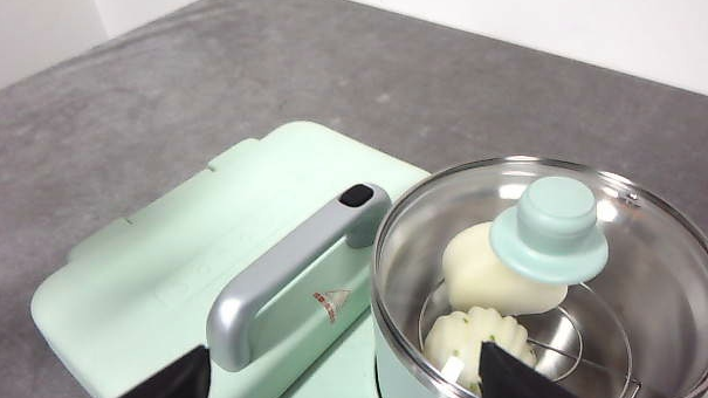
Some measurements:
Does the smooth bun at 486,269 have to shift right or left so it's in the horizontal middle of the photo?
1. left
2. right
1

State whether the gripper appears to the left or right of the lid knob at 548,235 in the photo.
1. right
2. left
2

